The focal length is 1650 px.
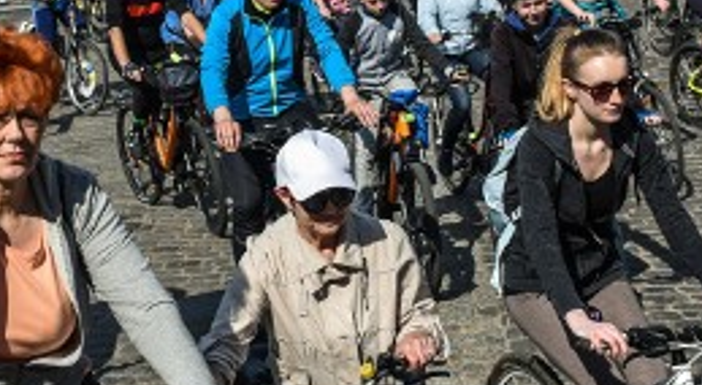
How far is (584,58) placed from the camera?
4842mm

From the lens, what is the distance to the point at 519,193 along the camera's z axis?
5.06 m

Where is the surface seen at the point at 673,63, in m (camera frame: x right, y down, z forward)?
(2.78, -1.11, 14.24)

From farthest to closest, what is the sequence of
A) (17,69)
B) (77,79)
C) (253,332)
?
(77,79)
(253,332)
(17,69)

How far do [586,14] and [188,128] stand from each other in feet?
9.86

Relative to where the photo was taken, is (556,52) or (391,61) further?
(391,61)

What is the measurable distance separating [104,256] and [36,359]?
0.28 meters

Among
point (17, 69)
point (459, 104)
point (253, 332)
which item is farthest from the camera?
point (459, 104)

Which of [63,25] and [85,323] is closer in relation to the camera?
[85,323]

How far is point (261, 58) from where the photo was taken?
28.9 ft

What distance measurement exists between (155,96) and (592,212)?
7.81m

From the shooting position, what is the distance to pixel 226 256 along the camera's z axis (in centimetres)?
1091

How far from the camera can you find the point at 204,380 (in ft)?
11.5

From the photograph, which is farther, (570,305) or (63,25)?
(63,25)

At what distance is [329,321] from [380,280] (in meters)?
0.18

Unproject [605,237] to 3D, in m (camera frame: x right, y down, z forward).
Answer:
(0.80, 0.14, 5.18)

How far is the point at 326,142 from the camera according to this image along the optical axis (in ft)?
14.5

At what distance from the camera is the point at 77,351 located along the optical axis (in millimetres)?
3696

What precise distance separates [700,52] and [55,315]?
35.6 feet

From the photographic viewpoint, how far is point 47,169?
11.9ft

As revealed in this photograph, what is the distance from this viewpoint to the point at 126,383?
26.6ft

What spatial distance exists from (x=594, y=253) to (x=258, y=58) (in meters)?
3.98

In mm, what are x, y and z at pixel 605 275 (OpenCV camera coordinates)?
(802, 260, 5191)
